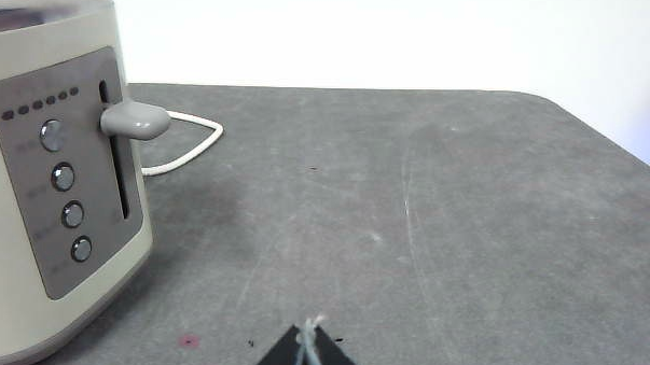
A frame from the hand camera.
Query: What translation of the gripper, in its own frame, lands the fingertips on the button @ <61, 174>? Roughly is fine.
Result: left 12 cm, up 2 cm, forward 11 cm
Query: Should the jaws be shifted right to match up with the toaster? Return a boolean.
Result: false
Query: What distance separates the toaster from the camera? Roughly is fine.
Result: roughly 23 cm
